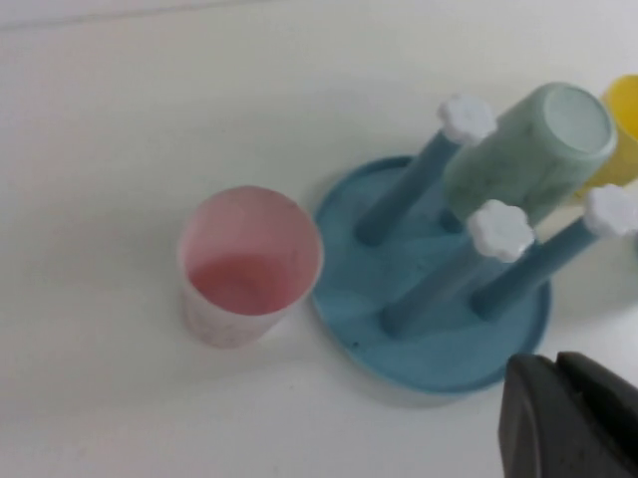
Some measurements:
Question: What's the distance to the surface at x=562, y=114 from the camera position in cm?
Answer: 37.1

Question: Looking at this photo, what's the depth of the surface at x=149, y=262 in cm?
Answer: 41.6

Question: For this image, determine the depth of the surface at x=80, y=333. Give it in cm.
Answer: 38.1

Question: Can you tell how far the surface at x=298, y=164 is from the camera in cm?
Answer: 49.2

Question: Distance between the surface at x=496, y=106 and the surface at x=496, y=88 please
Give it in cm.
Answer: 2.5

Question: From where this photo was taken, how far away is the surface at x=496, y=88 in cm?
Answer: 59.6

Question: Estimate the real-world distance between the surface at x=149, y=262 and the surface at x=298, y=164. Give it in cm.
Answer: 14.8

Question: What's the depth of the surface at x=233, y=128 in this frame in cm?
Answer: 49.6

